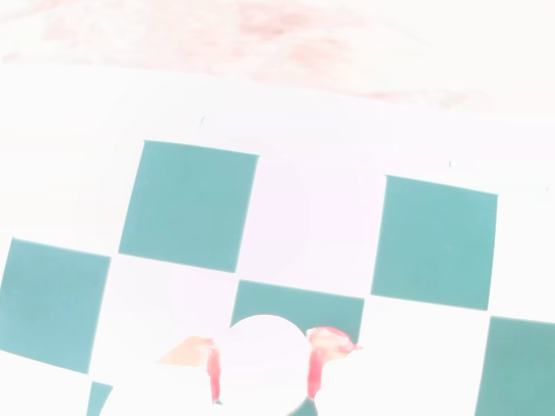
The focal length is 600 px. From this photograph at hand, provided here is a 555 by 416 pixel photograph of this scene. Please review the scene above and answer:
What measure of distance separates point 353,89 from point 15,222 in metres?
0.117

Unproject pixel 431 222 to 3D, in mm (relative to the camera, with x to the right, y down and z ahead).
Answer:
(46, 4, 171)

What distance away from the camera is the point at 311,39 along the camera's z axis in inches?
7.48

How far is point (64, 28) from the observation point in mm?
197

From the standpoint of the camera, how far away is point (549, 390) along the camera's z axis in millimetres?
154

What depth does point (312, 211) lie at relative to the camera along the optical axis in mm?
173

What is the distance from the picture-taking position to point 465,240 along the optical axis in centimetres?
16.9

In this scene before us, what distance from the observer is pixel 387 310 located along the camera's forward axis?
0.164 m

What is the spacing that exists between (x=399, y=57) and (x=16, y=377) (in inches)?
6.33

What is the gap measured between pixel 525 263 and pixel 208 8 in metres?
0.135

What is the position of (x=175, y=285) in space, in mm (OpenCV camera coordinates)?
(-29, 22, 168)

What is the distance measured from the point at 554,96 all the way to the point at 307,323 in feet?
0.381

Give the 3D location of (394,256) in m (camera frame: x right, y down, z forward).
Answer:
(0.034, 0.014, 0.168)

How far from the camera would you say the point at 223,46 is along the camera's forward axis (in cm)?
19.1

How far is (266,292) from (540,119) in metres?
0.108

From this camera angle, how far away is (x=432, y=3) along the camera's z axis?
19.3 centimetres

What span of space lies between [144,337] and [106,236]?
0.033 m

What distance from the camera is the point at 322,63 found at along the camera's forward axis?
0.615 ft
